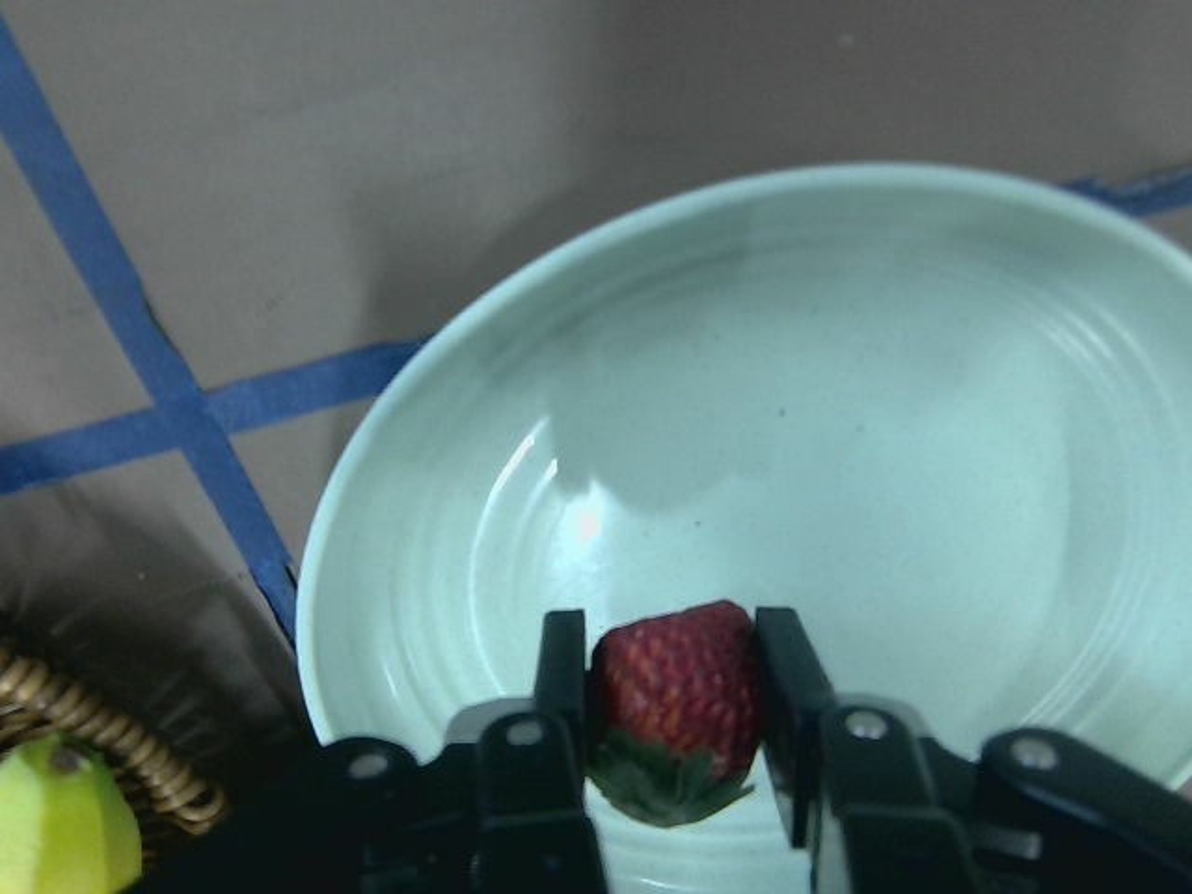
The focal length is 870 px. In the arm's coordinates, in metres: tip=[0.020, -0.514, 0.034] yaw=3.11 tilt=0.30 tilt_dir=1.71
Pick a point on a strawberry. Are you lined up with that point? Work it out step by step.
Strawberry: at (677, 693)
Going straight down, the gripper lands at: (673, 655)
Gap right in the picture ≈ -0.001 m
Gap up in the picture ≈ 0.013 m (as if seen from straight overhead; perspective puts the point's pixel below the landing spot)
Picture right, in the arm's axes = (cos(yaw), sin(yaw)) = (cos(3.11), sin(3.11)) = (-1.000, 0.032)
Picture up, in the arm's axes = (-sin(yaw), cos(yaw)) = (-0.032, -1.000)
Move = gap right · picture right + gap up · picture up = -0.001 · (-1.000, 0.032) + 0.013 · (-0.032, -1.000) = (0.001, -0.013) m
Goal = tip + move = (0.020, -0.514) + (0.001, -0.013) = (0.021, -0.527) m
Distance to move = √(0.001² + (-0.013)²) = 0.013 m
Lined up (within 0.02 m)? 0.013 < 0.02, so yes
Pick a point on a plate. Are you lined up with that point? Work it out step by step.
Plate: at (876, 399)
Going straight down, the gripper lands at: (673, 655)
Gap right in the picture ≈ 0.041 m
Gap up in the picture ≈ 0.037 m
Picture right, in the arm's axes = (cos(yaw), sin(yaw)) = (cos(3.11), sin(3.11)) = (-1.000, 0.032)
Picture up, in the arm's axes = (-sin(yaw), cos(yaw)) = (-0.032, -1.000)
Move = gap right · picture right + gap up · picture up = 0.041 · (-1.000, 0.032) + 0.037 · (-0.032, -1.000) = (-0.042, -0.036) m
Goal = tip + move = (0.020, -0.514) + (-0.042, -0.036) = (-0.022, -0.550) m
Distance to move = √((-0.042)² + (-0.036)²) = 0.055 m
Lined up (within 0.02 m)? 0.055 ≥ 0.02, so no
